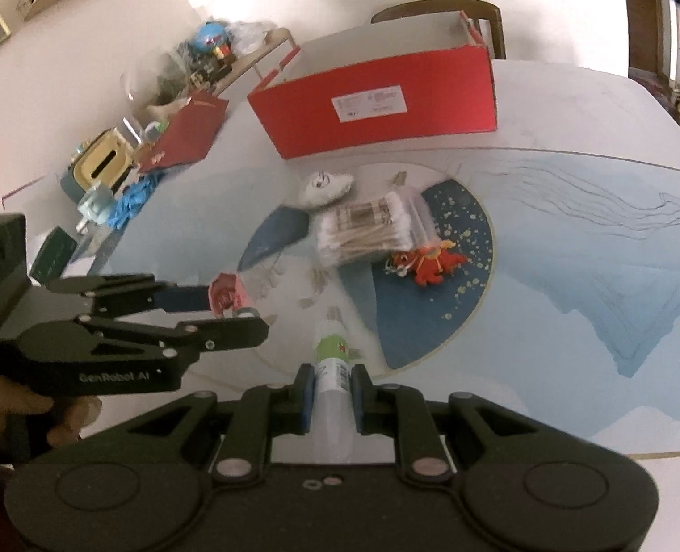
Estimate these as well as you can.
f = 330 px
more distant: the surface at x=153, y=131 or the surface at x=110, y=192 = surface at x=153, y=131
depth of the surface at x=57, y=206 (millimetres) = 668
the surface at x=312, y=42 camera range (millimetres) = 445
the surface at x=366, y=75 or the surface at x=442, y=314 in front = surface at x=442, y=314
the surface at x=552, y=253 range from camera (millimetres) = 220
